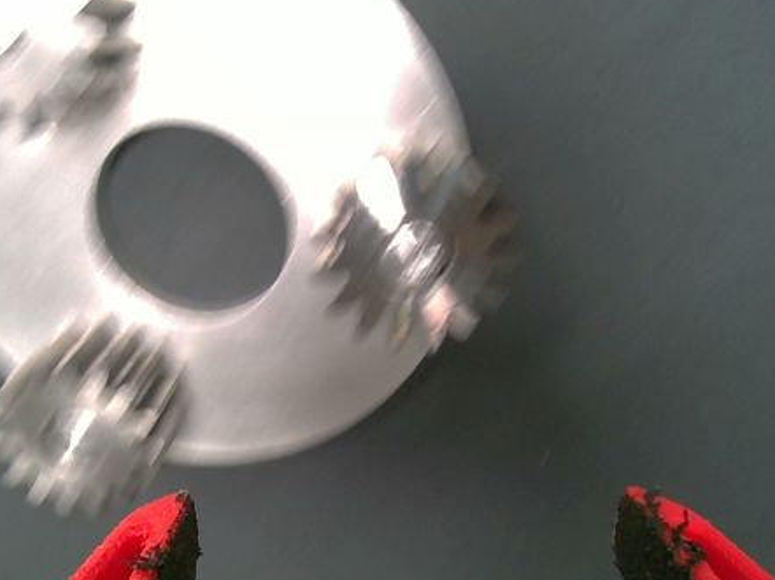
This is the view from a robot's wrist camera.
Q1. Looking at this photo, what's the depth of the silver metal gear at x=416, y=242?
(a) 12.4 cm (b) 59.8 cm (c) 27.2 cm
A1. a

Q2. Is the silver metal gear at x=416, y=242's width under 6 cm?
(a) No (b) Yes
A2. b

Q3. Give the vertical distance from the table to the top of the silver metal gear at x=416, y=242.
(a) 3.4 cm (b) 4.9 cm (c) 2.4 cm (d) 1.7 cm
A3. b

